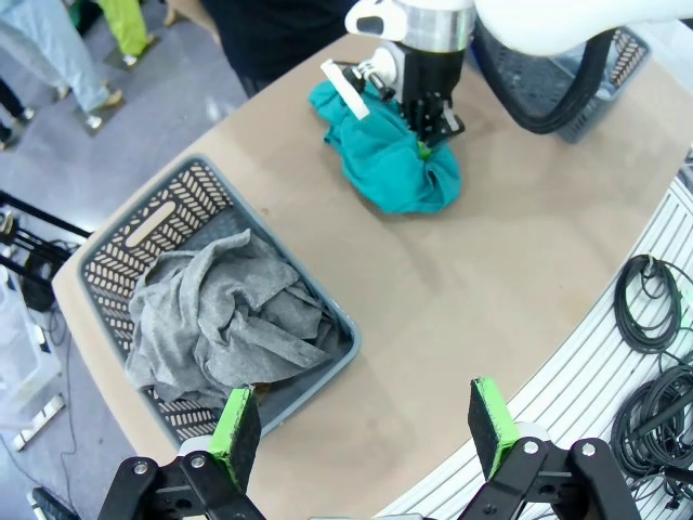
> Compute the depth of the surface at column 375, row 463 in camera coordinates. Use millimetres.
433
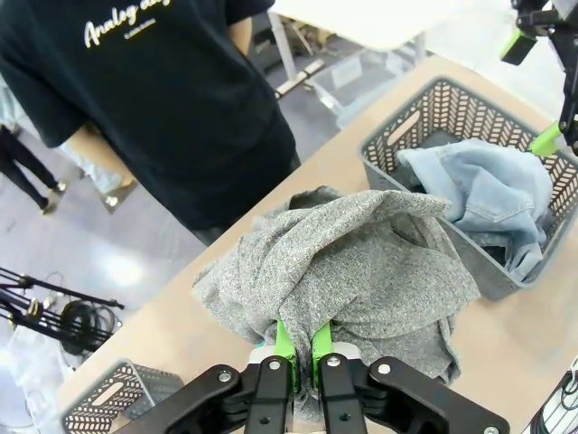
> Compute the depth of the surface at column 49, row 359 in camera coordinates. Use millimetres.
1561
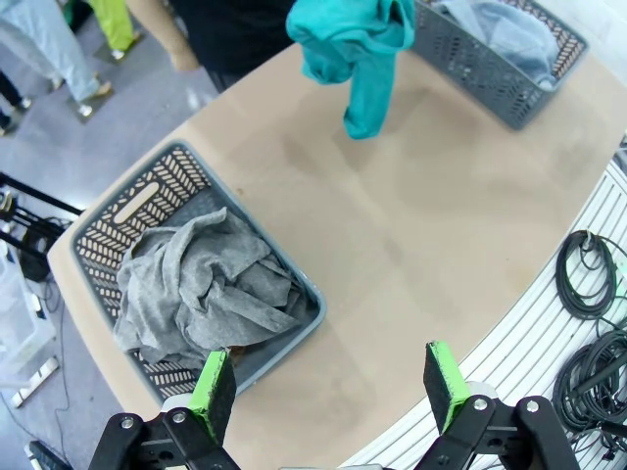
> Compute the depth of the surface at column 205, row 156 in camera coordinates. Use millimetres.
566
